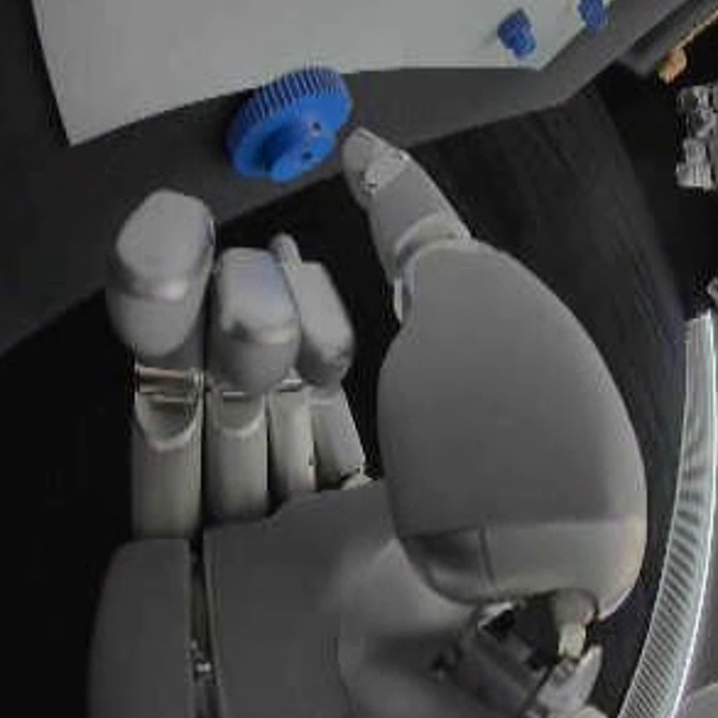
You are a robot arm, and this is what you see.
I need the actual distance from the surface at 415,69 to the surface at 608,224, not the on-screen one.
1603 millimeters

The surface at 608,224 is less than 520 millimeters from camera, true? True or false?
False

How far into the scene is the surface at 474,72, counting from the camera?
200 millimeters

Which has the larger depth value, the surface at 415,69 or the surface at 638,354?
The surface at 638,354

